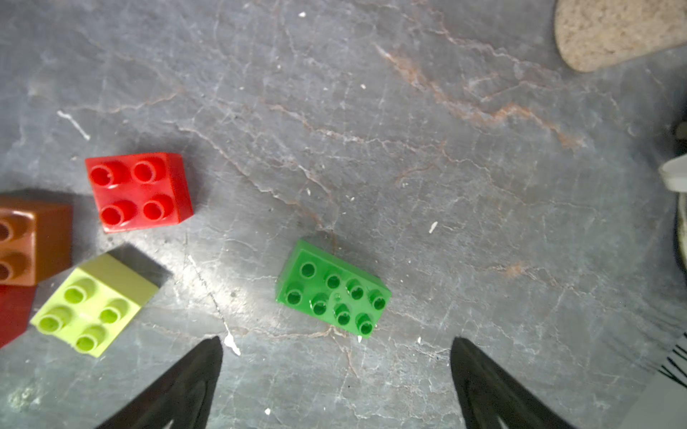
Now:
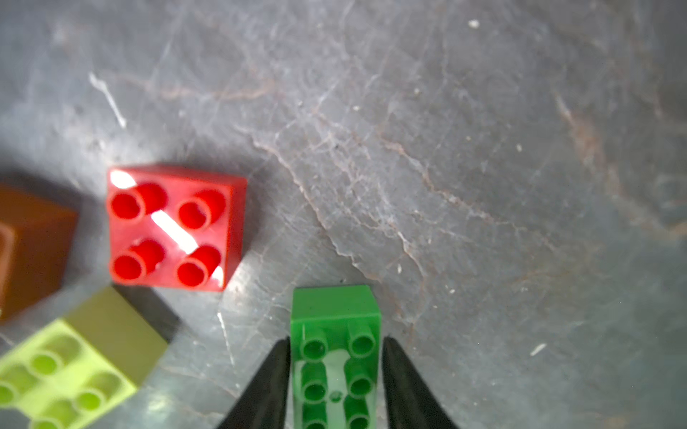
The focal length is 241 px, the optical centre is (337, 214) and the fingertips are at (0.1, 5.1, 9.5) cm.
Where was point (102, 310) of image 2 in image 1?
[104, 265]
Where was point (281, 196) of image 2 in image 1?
[208, 160]
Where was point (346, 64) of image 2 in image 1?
[225, 62]
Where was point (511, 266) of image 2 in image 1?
[389, 170]
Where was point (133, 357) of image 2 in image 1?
[133, 291]
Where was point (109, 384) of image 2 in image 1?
[121, 305]
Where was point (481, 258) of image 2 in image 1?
[364, 169]
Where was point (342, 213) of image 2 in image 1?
[254, 161]
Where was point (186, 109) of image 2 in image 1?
[128, 117]
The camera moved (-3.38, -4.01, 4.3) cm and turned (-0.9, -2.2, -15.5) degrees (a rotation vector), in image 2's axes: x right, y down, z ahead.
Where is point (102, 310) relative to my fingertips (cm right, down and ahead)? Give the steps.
Match in image 1: (104, 265)
Lens distortion: small
With the camera's turn undone = (104, 265) rotated by (0.9, 2.2, 15.5) degrees = (117, 199)
Shift in y = 199 − 310 = -111 px
Pixels from centre = 199 − 214 = -15 px
Depth = (focal length × move down − pixels from centre × move ahead) ÷ shift = (241 × (-4.01) − (-15) × 4.3) ÷ (-111) = (-966.41 − (-64.5)) ÷ (-111) = -901.91 ÷ (-111) = 8.1 cm
Right of the camera = (x − centre x) × depth ÷ focal length = (102 − 337) × 8.1 ÷ 241 = -7.9 cm
Down from the camera = (y − centre y) × depth ÷ focal length = (310 − 214) × 8.1 ÷ 241 = 3.2 cm
Offset = (right, down, depth) − fingertips = (-7.9, 3.2, 8.1) − (0.1, 5.1, 9.5) = (-8.0, -1.9, -1.4) cm
Between the fingers? no
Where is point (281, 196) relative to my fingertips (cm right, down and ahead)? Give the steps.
Match in image 1: (208, 160)
Lens distortion: small
With the camera's turn undone = (208, 160) rotated by (0.9, 2.2, 15.5) degrees = (238, 126)
Shift in y = 126 − 196 = -70 px
Pixels from centre = 126 − 214 = -88 px
Depth = (focal length × move down − pixels from centre × move ahead) ÷ shift = (241 × (-4.01) − (-88) × 4.3) ÷ (-70) = (-966.41 − (-378.4)) ÷ (-70) = -588.01 ÷ (-70) = 8.4 cm
Right of the camera = (x − centre x) × depth ÷ focal length = (281 − 337) × 8.4 ÷ 241 = -2.0 cm
Down from the camera = (y − centre y) × depth ÷ focal length = (196 − 214) × 8.4 ÷ 241 = -0.6 cm
Offset = (right, down, depth) − fingertips = (-2.0, -0.6, 8.4) − (0.1, 5.1, 9.5) = (-2.1, -5.7, -1.1) cm
Between the fingers? no
